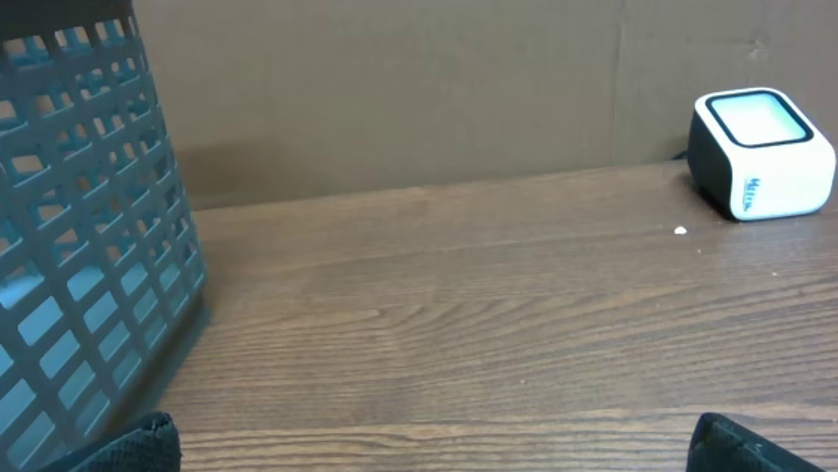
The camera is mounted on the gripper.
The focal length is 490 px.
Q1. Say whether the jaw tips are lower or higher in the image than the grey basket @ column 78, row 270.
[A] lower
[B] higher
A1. A

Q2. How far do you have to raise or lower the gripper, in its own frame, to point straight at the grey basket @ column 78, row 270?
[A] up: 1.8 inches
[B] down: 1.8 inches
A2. B

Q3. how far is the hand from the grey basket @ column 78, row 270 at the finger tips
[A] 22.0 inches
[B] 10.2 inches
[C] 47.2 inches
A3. B

